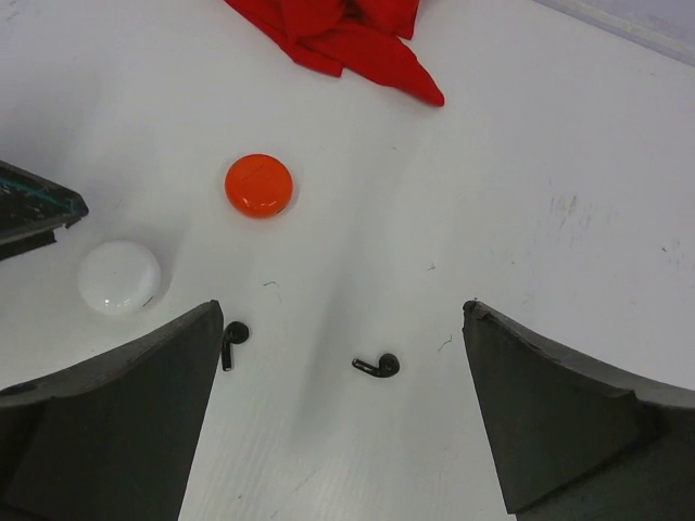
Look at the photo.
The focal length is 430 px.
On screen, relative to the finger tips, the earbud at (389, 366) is lower.
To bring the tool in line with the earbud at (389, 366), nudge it right.
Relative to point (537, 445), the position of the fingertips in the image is higher.
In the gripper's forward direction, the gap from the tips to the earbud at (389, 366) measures 4.7 centimetres.
